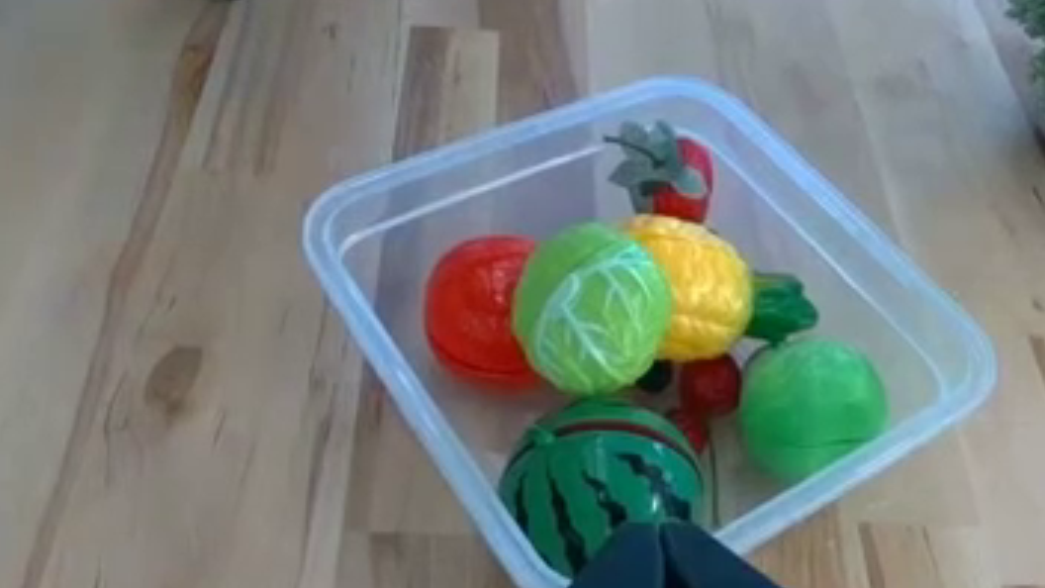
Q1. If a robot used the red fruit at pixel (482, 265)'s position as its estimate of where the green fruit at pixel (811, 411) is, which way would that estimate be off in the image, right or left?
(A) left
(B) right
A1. A

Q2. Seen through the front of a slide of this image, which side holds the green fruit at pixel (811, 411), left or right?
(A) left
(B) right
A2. B

